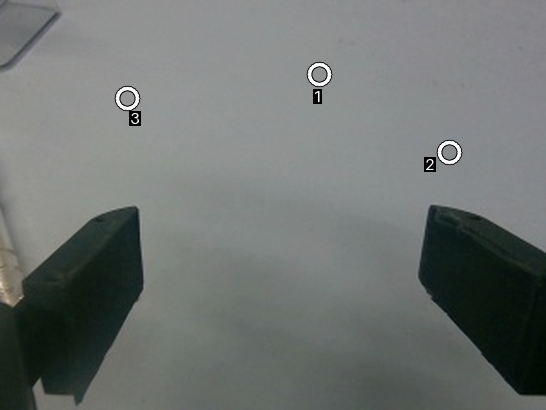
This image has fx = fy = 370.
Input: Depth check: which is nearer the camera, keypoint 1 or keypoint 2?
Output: Keypoint 2
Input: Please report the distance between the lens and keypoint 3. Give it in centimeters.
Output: About 17.8 centimetres
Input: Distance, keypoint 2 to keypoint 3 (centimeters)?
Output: About 15.0 centimetres
